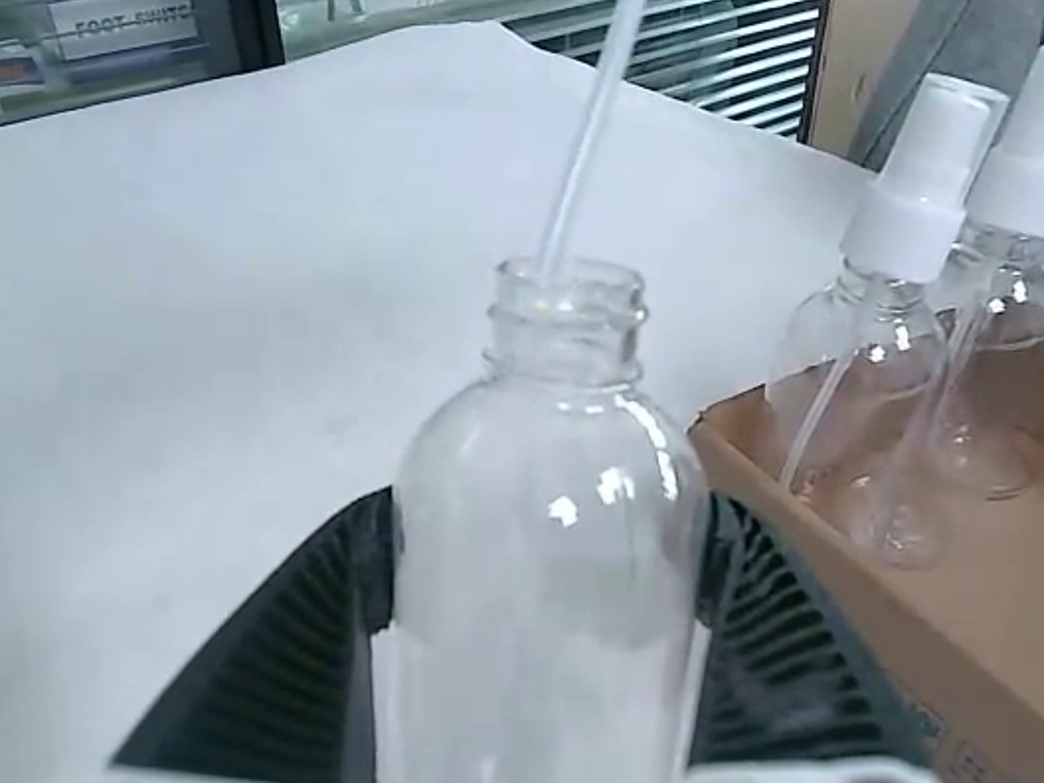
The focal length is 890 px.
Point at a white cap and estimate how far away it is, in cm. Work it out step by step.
Position in the image: (908, 224)
Edge pixels: (887, 162), (963, 196)
Apparent size = sqrt((963 - 887)**2 + (196 - 162)**2) = 83 px
Actual size ~ 1.8 cm
Distance from the camera = focal length * actual size / apparent size = 890 * 1.8 / 83 = 19.3 cm
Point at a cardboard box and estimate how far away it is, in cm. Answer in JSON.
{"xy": [1021, 649], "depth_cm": 26.1}
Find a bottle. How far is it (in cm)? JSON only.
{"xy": [859, 364], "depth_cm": 22.6}
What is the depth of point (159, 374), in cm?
36.1
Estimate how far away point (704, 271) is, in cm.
44.7
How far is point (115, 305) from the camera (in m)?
0.404
